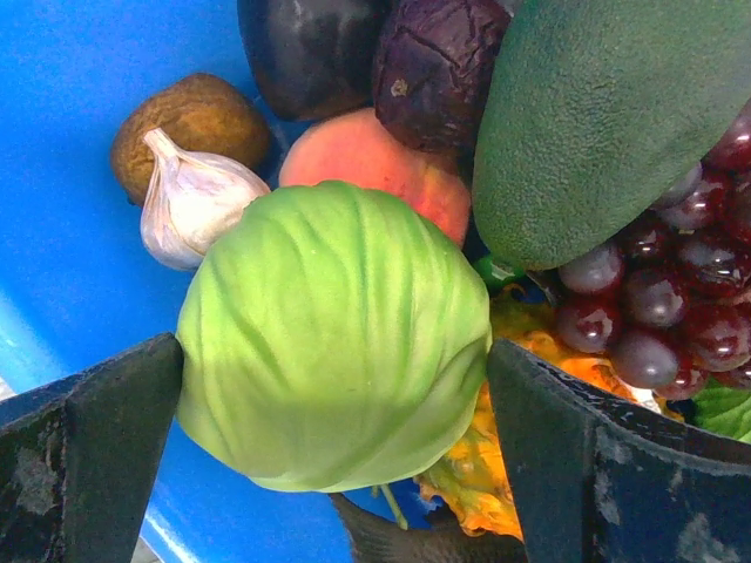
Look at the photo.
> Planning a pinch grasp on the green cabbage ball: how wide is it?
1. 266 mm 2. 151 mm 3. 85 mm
3
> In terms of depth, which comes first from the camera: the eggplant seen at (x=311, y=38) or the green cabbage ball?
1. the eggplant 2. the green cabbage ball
2
